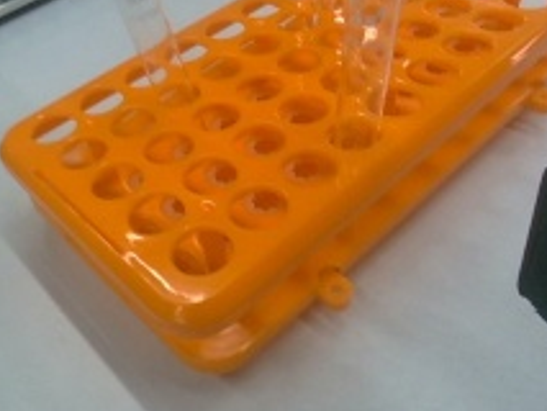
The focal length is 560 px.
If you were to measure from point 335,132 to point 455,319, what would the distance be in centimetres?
7.6

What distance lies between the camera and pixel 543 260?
0.09m

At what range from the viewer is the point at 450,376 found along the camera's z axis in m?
0.18

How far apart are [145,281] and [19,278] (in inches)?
3.67

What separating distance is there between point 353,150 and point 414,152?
0.02 m

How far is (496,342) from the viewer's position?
0.19m

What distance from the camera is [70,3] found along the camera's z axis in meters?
0.39

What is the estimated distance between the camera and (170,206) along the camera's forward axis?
179 mm

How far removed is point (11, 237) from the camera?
234 mm

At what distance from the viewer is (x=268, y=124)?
0.20 metres

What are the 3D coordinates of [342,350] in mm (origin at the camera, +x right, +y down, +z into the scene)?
(22, 48, 192)

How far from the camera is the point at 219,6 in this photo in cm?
36.6

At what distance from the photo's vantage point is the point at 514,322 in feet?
0.65

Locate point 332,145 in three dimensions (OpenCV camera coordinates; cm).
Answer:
(1.9, -2.1, 19.4)

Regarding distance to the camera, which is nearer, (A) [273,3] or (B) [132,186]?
(B) [132,186]

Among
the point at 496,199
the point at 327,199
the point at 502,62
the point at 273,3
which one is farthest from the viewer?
the point at 273,3

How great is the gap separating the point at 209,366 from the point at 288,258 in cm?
4.2

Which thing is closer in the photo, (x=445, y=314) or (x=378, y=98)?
(x=378, y=98)

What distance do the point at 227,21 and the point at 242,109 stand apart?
0.231 ft

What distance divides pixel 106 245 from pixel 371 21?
10.1cm

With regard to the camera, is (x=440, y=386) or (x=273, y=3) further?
(x=273, y=3)

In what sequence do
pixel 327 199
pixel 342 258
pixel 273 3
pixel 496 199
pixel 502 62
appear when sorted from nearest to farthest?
pixel 327 199 < pixel 342 258 < pixel 502 62 < pixel 496 199 < pixel 273 3

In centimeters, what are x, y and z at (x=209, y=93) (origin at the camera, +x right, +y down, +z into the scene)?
(-2.5, -4.3, 21.4)
